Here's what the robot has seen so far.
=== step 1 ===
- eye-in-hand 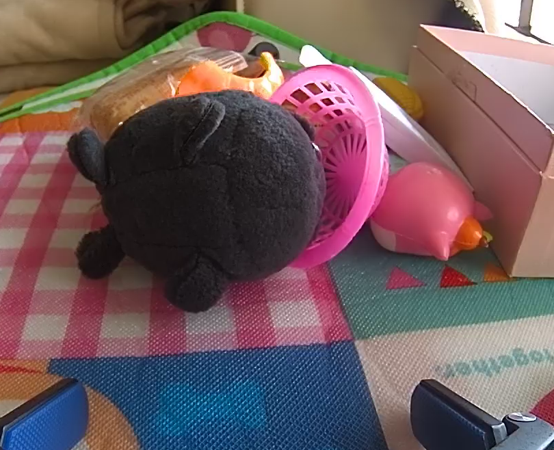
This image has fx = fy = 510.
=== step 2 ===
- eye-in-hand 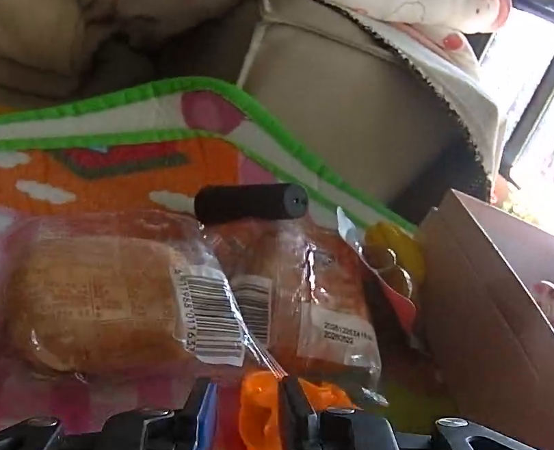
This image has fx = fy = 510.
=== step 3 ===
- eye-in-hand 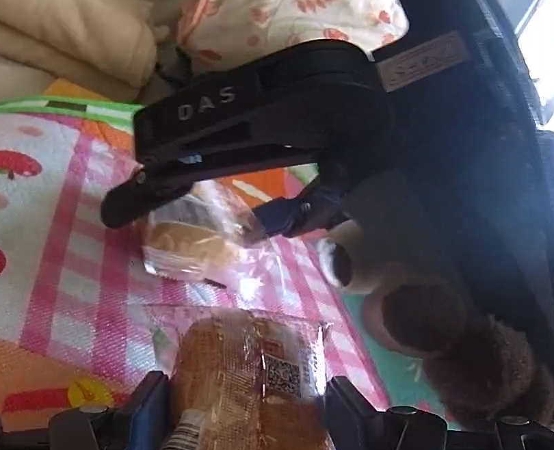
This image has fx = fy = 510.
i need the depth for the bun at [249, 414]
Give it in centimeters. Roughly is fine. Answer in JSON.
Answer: {"estimate_cm": 11}
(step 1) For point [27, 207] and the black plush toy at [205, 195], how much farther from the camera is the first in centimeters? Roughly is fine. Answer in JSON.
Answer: {"estimate_cm": 8}
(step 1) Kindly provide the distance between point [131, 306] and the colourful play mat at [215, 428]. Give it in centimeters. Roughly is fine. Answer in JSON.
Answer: {"estimate_cm": 6}
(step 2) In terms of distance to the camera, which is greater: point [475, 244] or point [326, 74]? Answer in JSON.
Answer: {"estimate": "point [326, 74]"}
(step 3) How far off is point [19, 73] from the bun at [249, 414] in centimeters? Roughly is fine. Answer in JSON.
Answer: {"estimate_cm": 56}
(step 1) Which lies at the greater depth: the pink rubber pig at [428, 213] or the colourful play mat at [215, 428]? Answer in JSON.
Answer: {"estimate": "pink rubber pig"}
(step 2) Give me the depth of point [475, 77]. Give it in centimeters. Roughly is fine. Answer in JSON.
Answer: {"estimate_cm": 50}
